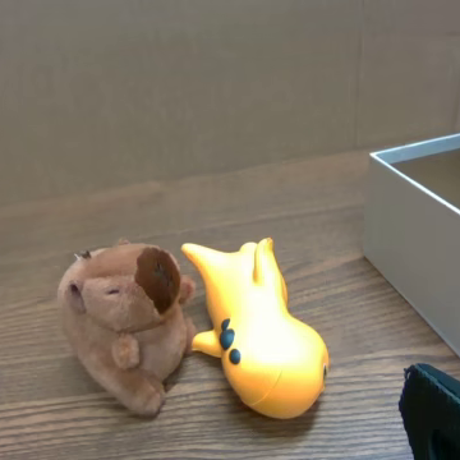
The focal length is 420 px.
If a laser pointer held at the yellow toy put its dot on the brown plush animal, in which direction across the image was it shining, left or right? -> left
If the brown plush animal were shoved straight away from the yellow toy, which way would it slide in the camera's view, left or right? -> left
